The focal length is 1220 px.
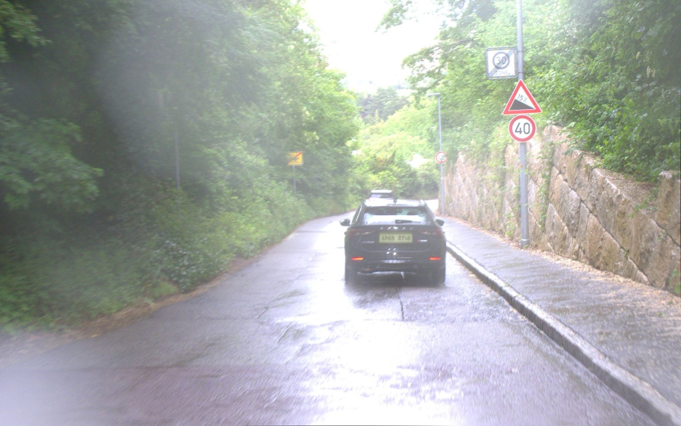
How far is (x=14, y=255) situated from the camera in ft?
49.9

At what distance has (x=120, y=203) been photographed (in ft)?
58.6

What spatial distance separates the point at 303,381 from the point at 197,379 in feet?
2.99

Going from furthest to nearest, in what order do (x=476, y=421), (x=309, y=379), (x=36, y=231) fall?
(x=36, y=231), (x=309, y=379), (x=476, y=421)

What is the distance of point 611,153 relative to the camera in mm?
21481

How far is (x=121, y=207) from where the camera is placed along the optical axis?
58.6ft

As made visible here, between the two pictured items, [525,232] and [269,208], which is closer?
[525,232]

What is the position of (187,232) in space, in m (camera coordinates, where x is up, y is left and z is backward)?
(-0.40, 2.59, -20.90)

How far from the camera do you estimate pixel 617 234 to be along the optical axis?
18353 millimetres

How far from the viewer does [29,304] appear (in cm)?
1318

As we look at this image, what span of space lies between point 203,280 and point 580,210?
688cm

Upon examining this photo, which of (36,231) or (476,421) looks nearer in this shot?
(476,421)

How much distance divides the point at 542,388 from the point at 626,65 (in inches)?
444

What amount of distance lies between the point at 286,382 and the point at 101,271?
21.3 ft

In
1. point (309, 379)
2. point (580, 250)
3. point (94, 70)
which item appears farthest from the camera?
point (580, 250)

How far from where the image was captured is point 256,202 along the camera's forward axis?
31.3m

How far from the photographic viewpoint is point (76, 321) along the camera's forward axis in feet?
46.0

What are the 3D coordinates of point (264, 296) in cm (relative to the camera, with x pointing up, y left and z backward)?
(-129, 109, -1790)

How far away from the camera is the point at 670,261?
1497 cm

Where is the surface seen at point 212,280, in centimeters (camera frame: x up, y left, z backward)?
(-121, 215, -2076)

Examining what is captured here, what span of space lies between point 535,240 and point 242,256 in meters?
6.31

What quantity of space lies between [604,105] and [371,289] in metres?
6.46

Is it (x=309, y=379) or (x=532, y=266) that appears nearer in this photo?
(x=309, y=379)
